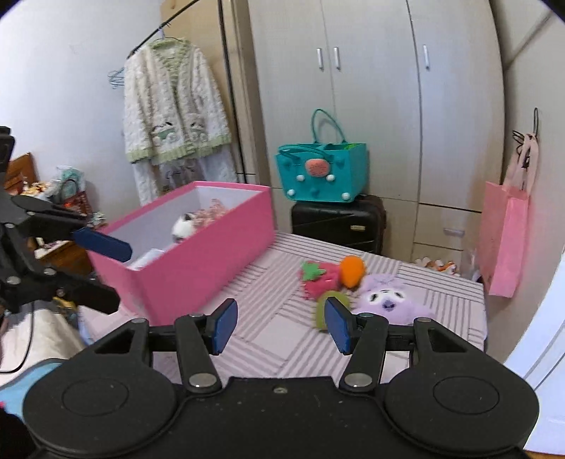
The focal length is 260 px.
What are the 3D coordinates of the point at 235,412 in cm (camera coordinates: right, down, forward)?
(-0.9, 3.4, 4.6)

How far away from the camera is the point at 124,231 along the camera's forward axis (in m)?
0.43

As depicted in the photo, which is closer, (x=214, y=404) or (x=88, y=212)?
(x=214, y=404)

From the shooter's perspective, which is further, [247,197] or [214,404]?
[247,197]

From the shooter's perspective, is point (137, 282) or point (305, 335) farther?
point (305, 335)

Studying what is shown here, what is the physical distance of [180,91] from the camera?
107.6cm

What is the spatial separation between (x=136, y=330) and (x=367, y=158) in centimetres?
105.9

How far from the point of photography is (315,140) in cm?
104.2

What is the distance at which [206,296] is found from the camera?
374 millimetres

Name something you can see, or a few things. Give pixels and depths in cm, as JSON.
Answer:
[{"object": "fleecy robe", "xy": [173, 116], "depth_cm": 107.8}]

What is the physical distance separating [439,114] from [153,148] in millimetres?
1226

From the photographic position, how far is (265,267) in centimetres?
44.2

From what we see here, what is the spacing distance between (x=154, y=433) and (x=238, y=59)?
1496mm

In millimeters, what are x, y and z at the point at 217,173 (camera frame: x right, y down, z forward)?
(-353, -411, 1440)

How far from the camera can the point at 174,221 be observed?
0.53 metres

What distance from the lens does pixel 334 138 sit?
3.343 ft

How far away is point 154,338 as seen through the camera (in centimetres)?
8.3

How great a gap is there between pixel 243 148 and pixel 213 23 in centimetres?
78.7
